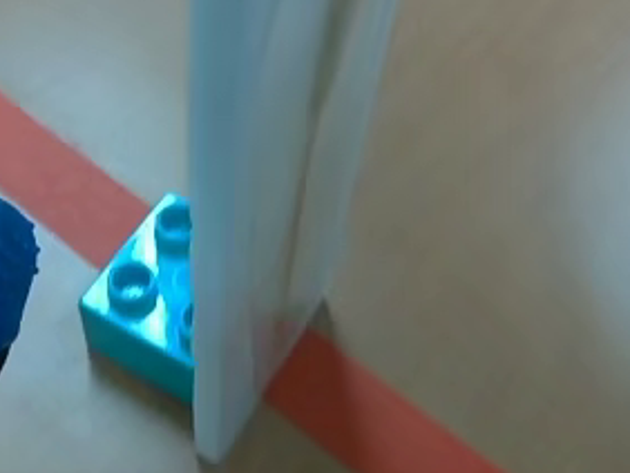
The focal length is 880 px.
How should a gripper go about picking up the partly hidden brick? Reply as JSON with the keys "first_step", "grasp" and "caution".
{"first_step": "move to a view where the pale piece no longer hides part of the brick", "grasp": "close on two opposite flat sides of the brick", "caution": "avoid knocking the pale piece in front of it"}
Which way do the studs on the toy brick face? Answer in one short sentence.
The brick is resting with its studs facing up.
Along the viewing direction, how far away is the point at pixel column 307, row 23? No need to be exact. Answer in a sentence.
The point at pixel column 307, row 23 is at a depth of 92mm.
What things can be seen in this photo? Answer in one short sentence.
A teal toy brick, a pale see-through upright piece, a red stripe on a beige surface, and part of something dark blue at the left edge.
